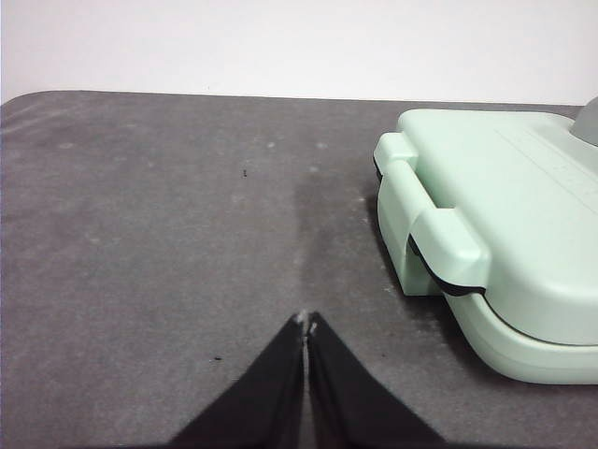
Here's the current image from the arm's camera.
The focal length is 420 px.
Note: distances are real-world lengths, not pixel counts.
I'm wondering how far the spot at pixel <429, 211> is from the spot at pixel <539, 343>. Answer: 9.3 cm
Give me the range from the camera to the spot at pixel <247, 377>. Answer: 8.6 cm
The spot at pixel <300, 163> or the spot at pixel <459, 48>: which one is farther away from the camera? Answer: The spot at pixel <459, 48>
